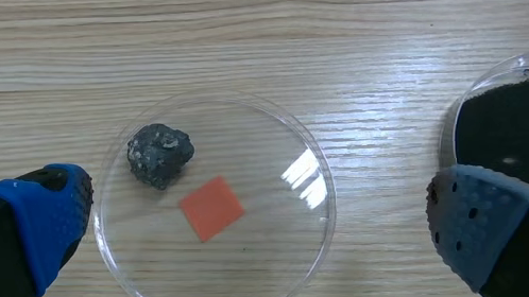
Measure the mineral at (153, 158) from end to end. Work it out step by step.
True size ≈ 2.4 cm
Edges: (138, 180), (174, 129)
Apparent size = √((174 - 138)² + (180 - 129)²) = 62 px
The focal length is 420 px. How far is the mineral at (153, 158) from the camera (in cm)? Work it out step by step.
Depth = focal length · true size / apparent size = 420 · 2.4 / 62 = 16.3 cm
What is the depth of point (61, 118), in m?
0.18
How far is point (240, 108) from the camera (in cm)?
18.0
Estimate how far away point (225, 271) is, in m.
0.16
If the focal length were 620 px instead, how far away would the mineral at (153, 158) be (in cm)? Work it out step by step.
Depth = focal length · true size / apparent size = 620 · 2.4 / 62 = 24.0 cm
